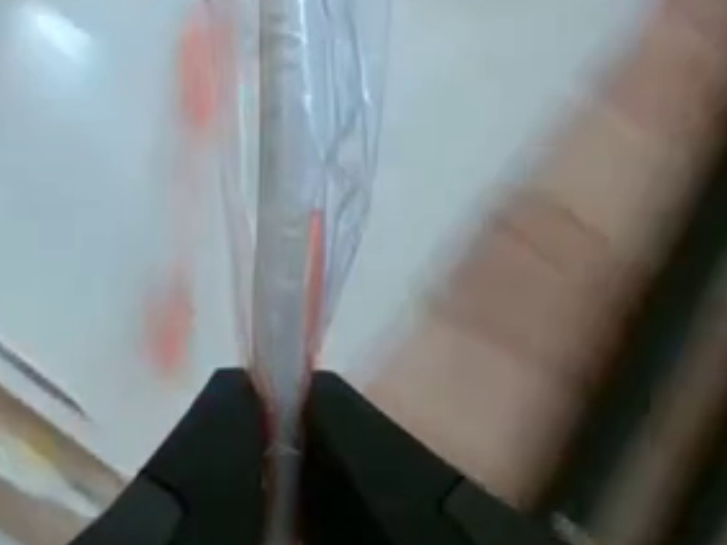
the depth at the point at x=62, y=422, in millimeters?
I'd say 253 mm.

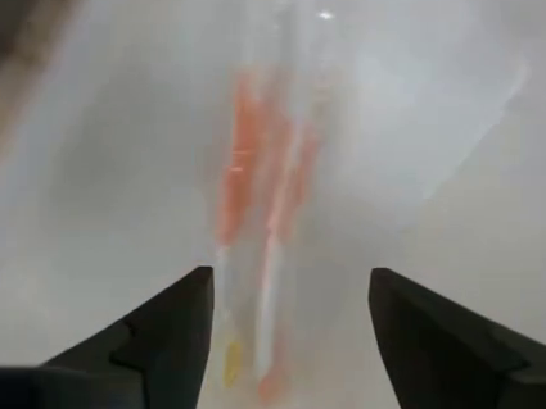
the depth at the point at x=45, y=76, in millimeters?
I'd say 131 mm.

